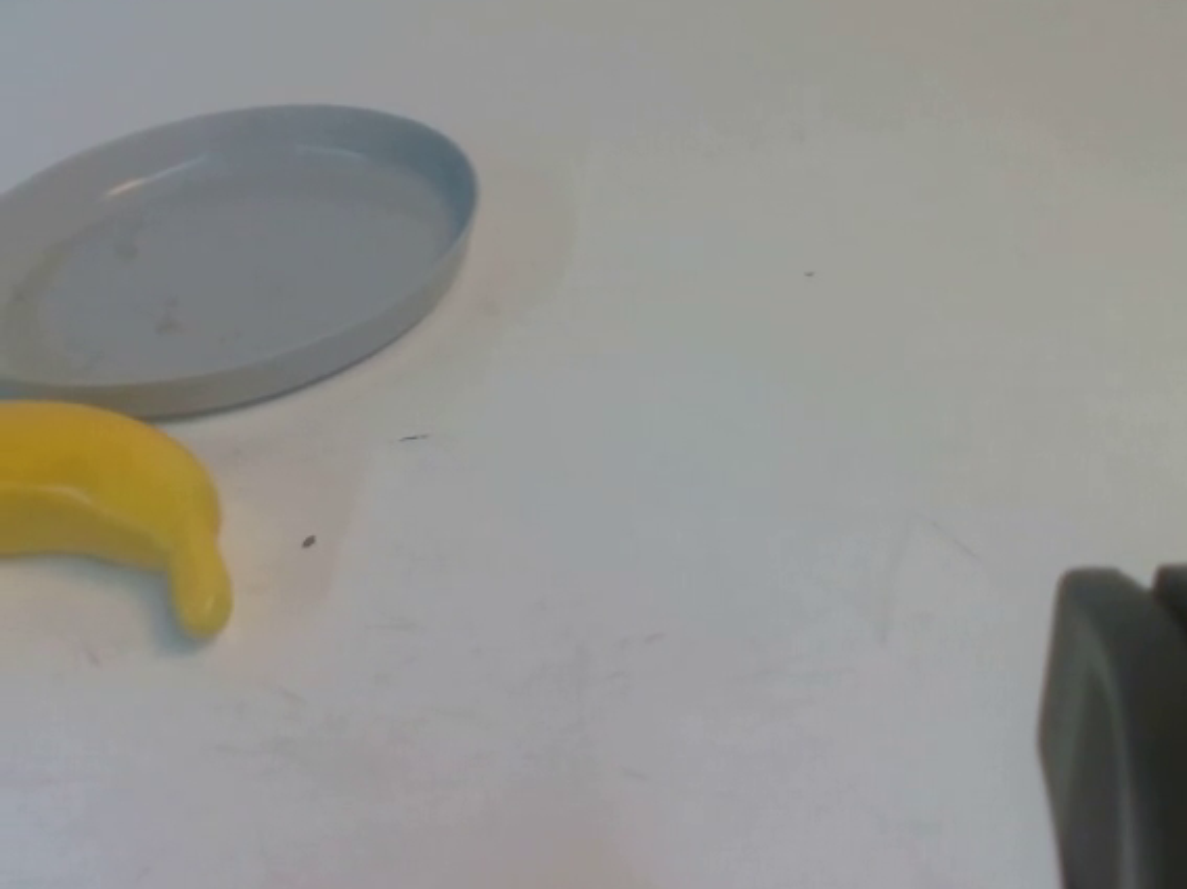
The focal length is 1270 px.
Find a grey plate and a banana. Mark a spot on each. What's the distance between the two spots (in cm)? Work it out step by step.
Grey plate: at (206, 262), depth ≈ 47.1 cm
Banana: at (95, 482), depth ≈ 33.4 cm
Difference in the image plane ≈ 7.8 cm
Depth difference = 47.1 - 33.4 = 13.7 cm
Distance = √(difference in the image plane² + depth difference²) = √(7.8² + 13.7²) = 15.8 cm
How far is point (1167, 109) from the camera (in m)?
0.53
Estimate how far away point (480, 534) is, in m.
0.35
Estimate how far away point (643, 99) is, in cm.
57.8
